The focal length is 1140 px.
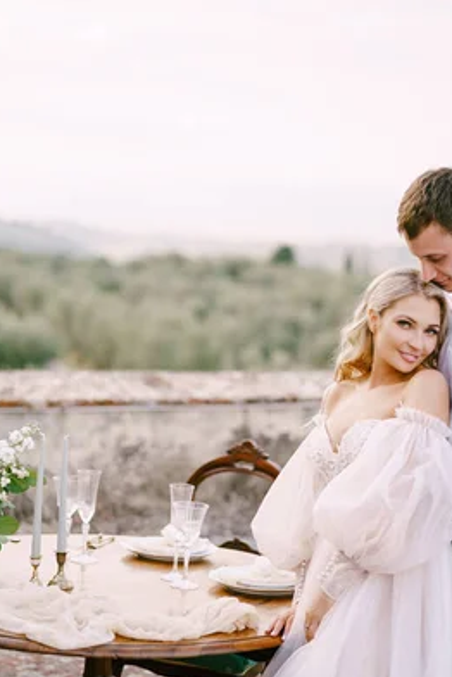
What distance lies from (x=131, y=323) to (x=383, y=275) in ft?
47.3

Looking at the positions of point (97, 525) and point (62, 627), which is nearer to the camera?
point (62, 627)

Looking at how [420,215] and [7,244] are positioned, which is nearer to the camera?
[420,215]

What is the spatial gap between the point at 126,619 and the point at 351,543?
507 millimetres

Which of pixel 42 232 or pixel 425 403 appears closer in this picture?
pixel 425 403

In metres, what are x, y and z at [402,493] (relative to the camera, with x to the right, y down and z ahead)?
(0.38, 0.33, 2.44)

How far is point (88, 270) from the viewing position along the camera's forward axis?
18439 mm

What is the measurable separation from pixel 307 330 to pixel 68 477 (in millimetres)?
15597

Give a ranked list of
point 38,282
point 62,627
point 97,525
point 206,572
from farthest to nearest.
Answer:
1. point 38,282
2. point 97,525
3. point 206,572
4. point 62,627

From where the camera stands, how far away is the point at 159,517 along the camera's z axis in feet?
18.8

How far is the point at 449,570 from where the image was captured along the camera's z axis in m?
2.49

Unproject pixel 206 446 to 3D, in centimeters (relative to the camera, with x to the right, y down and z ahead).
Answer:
(-10, 55, 581)

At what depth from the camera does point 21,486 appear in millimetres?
2735

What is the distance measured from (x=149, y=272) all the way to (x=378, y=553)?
1654 cm

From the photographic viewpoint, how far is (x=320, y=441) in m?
2.77

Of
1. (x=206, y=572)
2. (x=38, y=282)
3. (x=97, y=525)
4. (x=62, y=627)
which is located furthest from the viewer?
(x=38, y=282)

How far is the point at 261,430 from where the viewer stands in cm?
592

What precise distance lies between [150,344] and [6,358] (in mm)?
2582

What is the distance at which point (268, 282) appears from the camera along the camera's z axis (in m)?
19.8

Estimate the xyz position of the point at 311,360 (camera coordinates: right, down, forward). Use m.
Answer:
(1.28, 0.32, 17.12)

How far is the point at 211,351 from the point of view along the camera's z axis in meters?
17.2

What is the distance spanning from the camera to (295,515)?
2.74 meters

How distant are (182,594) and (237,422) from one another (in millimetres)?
3177
